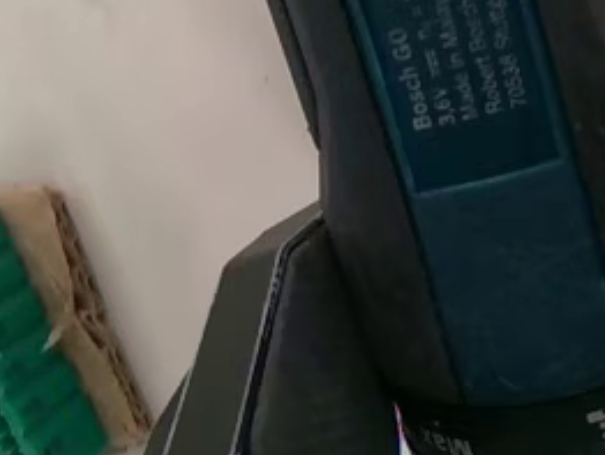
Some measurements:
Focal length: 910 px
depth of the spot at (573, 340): 7.6 centimetres.
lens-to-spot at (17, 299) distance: 13.8 centimetres.
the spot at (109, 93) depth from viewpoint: 12.0 centimetres.
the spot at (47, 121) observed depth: 12.7 centimetres.
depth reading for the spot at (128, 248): 12.9 centimetres.
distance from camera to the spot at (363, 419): 8.5 centimetres.
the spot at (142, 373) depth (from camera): 13.7 centimetres.
